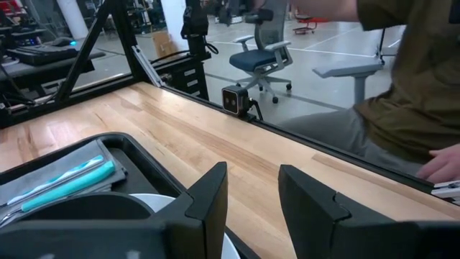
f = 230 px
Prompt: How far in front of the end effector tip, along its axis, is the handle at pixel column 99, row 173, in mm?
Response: That'd be 167 mm.

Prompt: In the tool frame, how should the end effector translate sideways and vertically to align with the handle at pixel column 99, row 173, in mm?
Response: It's 183 mm left and 99 mm down in the gripper's frame.

